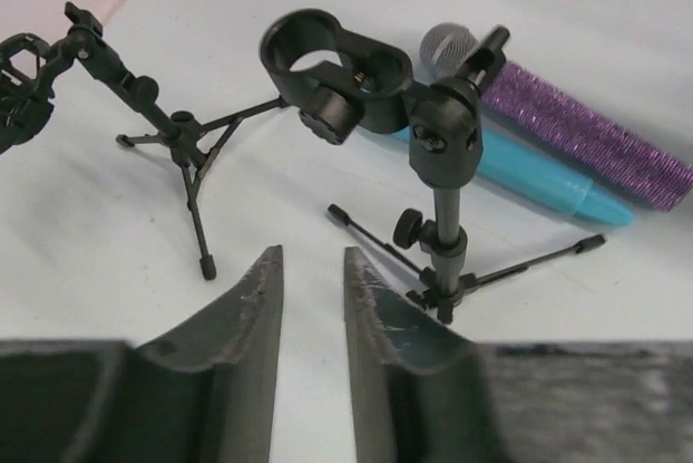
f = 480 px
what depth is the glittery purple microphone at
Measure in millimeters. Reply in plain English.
The camera is separated from the glittery purple microphone by 349 millimeters.

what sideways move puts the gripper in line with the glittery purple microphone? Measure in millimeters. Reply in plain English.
The left-right offset of the glittery purple microphone with respect to the end effector is 239 millimeters right.

